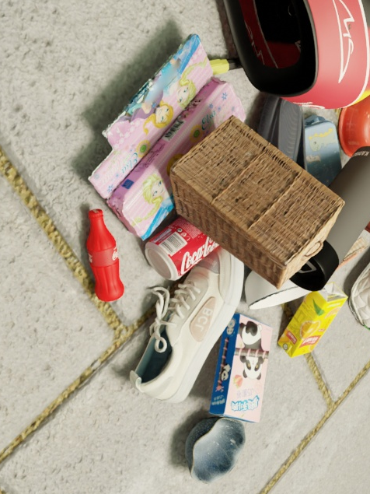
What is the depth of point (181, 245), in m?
0.93
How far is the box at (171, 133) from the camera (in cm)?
89.9
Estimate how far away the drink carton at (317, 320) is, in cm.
118.7
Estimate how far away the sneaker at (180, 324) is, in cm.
98.3
